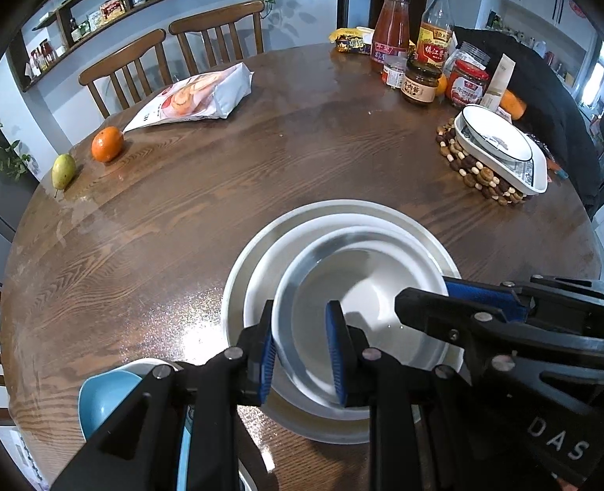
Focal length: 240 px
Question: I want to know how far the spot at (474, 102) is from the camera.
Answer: Around 28.3 centimeters.

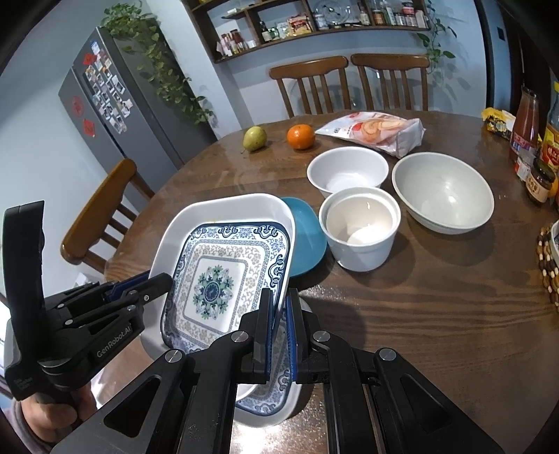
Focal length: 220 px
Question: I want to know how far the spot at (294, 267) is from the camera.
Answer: Around 25.3 centimeters.

